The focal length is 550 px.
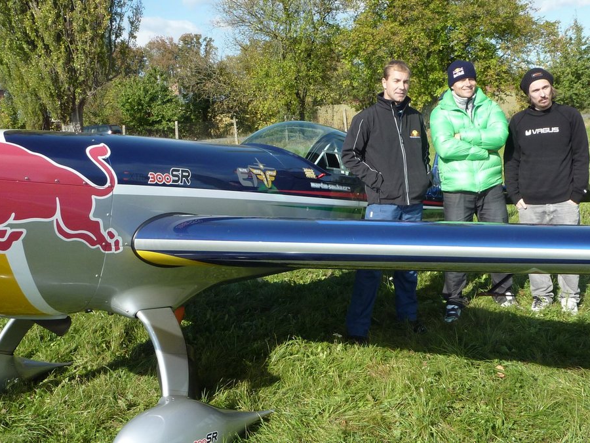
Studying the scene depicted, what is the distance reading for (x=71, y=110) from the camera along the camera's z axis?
79.4 feet

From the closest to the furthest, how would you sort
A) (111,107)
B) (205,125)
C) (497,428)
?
(497,428) → (205,125) → (111,107)

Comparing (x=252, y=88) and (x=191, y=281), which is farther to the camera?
(x=252, y=88)

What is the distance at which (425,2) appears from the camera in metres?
24.2

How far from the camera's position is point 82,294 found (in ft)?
10.2

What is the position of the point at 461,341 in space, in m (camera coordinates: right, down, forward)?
(1.24, 0.89, 4.09)

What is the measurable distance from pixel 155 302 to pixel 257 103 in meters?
24.6

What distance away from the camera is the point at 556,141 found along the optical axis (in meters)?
4.32

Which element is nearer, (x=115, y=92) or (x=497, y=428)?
(x=497, y=428)

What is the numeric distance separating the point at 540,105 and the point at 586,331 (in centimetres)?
179

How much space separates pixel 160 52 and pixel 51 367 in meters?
59.5

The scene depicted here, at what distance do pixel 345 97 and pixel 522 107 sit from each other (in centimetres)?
996

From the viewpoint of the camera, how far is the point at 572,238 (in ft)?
8.21

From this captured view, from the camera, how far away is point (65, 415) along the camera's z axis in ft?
11.0

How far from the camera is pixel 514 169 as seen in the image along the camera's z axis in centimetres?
461

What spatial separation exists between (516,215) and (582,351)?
4.54m

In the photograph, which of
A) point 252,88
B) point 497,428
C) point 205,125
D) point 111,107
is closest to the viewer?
point 497,428

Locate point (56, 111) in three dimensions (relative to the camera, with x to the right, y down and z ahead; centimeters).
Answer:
(-1014, -469, 2370)

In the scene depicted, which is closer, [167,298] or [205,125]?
[167,298]

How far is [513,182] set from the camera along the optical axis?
4.62 metres

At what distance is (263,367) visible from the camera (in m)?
3.89

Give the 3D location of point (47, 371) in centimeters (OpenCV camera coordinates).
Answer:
(-178, 107, 400)

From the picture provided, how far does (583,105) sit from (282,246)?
40266 mm
